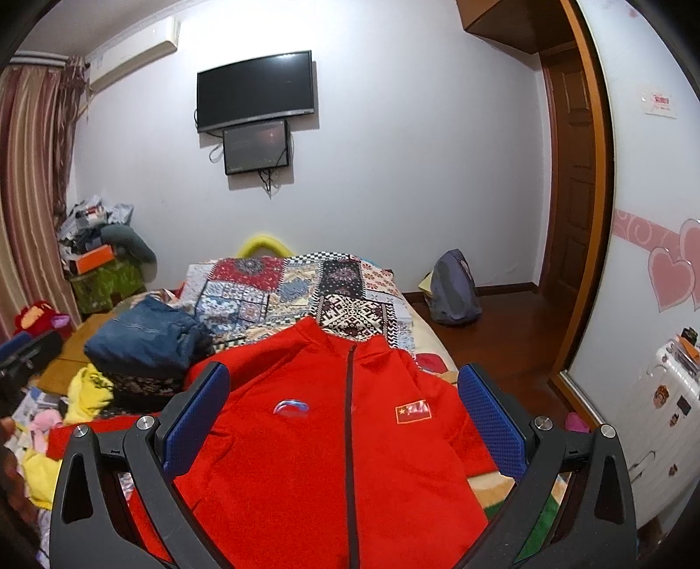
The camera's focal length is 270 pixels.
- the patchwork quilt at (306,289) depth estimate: 0.84 m
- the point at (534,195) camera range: 1.59 m
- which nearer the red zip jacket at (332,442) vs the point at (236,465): the point at (236,465)
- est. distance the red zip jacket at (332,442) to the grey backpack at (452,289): 1.41 m
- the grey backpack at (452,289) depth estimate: 1.56 m
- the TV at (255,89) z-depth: 1.18 m
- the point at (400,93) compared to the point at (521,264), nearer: the point at (400,93)
